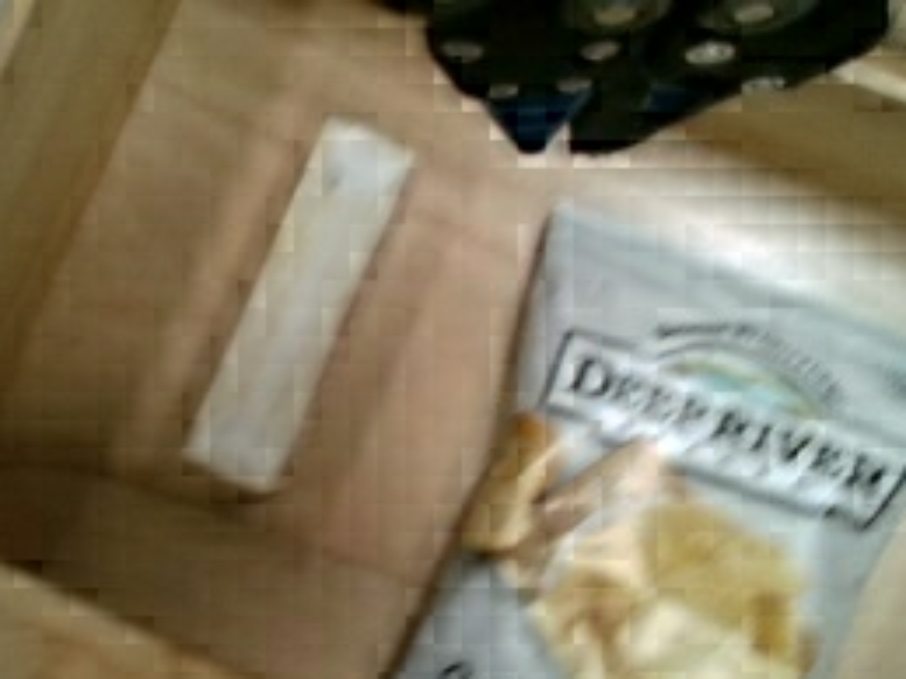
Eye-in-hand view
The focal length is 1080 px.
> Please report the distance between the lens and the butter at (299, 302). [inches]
roughly 13.1 inches
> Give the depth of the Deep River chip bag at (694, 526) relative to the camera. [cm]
roughly 30.9 centimetres
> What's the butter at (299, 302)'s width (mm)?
roughly 29 millimetres
